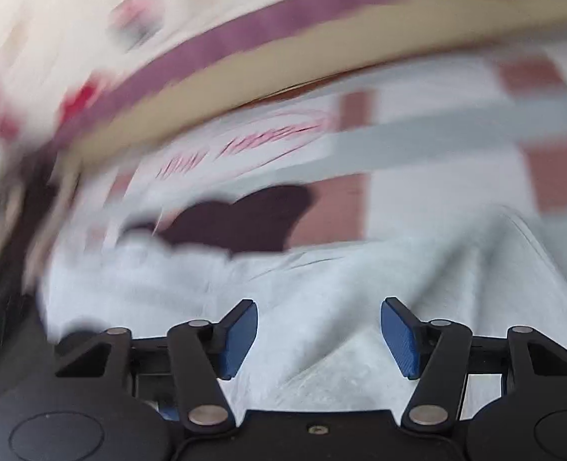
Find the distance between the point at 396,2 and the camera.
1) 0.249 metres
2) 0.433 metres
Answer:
1)
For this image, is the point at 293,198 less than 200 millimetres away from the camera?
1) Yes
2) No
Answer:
2)
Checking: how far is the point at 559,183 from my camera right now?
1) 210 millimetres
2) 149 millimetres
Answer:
2)
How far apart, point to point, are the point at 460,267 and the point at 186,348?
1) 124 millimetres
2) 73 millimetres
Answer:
1)
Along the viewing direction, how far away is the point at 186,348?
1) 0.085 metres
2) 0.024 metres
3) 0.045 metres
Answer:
1)
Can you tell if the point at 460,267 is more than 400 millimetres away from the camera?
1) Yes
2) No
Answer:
2)
